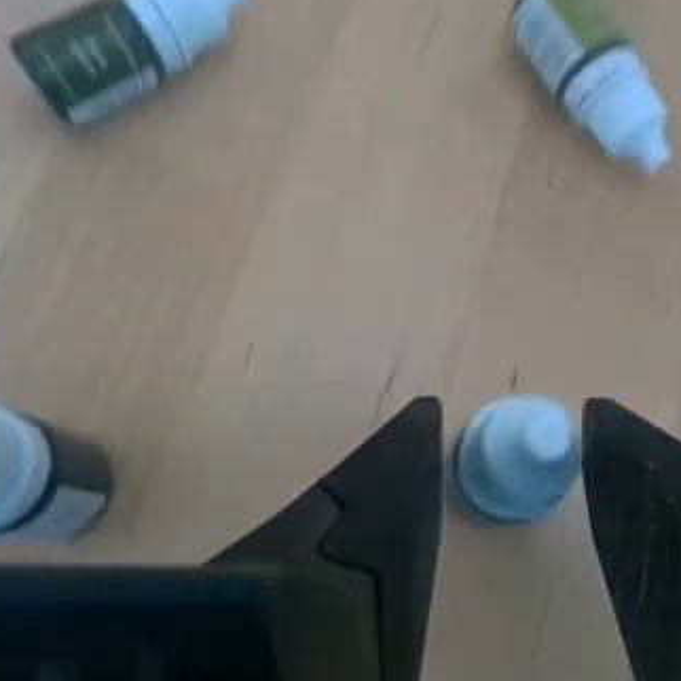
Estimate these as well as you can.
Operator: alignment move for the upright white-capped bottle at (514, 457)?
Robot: 0.1 cm right and 0.2 cm down
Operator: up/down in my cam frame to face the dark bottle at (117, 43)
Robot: up
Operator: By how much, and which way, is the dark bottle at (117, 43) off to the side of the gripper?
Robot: 7.5 cm left
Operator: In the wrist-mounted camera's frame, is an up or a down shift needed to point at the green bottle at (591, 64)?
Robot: up
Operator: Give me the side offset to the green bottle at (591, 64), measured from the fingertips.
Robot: 2.0 cm right
